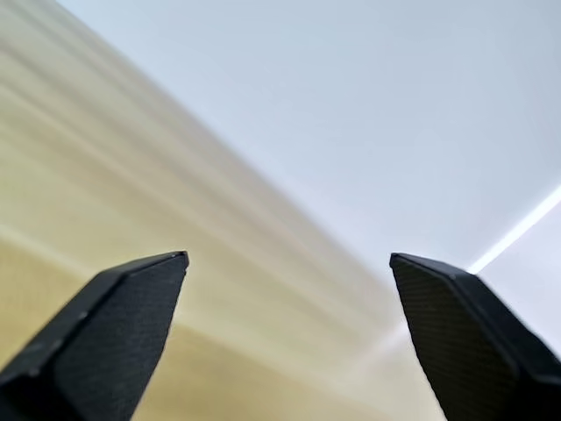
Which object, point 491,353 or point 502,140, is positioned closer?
point 491,353

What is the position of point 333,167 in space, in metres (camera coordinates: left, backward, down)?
(-0.117, -0.635, -0.146)

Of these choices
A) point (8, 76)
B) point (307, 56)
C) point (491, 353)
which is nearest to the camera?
point (491, 353)

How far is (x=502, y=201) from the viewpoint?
0.765m

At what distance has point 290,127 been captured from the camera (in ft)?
1.870

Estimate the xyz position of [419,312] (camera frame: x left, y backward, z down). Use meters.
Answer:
(-0.040, -0.078, 0.025)

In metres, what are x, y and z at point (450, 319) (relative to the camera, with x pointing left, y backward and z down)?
(-0.039, -0.063, 0.021)

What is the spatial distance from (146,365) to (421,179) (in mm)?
749

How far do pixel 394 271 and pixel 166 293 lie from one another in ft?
0.252

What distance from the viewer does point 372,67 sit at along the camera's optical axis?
0.536 meters

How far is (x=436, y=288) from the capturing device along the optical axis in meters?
0.068

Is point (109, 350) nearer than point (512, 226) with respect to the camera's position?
Yes

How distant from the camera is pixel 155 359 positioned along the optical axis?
0.078 metres

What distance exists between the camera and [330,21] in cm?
48.4

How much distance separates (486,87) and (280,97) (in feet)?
1.558

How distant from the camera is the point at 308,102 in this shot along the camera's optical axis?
1.799 ft

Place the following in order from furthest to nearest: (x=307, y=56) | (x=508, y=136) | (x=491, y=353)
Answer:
(x=508, y=136), (x=307, y=56), (x=491, y=353)

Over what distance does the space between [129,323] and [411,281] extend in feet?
0.259

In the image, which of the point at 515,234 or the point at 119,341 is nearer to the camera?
the point at 119,341

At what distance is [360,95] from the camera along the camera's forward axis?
0.560m

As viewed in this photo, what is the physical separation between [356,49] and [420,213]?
0.450m

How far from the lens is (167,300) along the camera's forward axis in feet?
0.280
